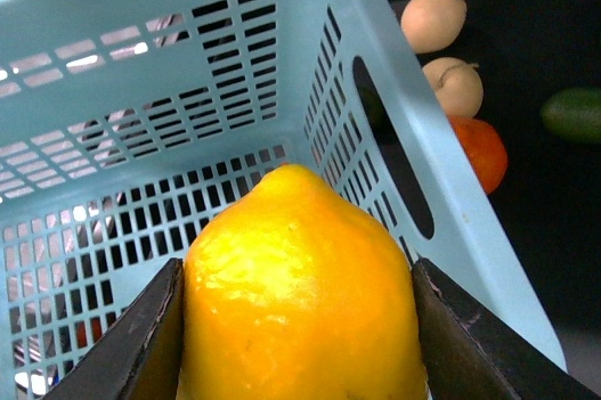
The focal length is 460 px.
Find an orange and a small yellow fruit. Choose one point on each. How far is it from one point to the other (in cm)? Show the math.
Orange: at (302, 351), depth ≈ 7.8 cm
Small yellow fruit: at (432, 18), depth ≈ 58.7 cm
Offset across the image ≈ 32.0 cm
Depth offset = 58.7 - 7.8 = 50.9 cm
Total distance = √(offset across the image² + depth offset²) = √(32.0² + 50.9²) = 60.1 cm
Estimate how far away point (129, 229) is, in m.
0.432
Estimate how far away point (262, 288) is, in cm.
8.3
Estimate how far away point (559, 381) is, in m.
0.064
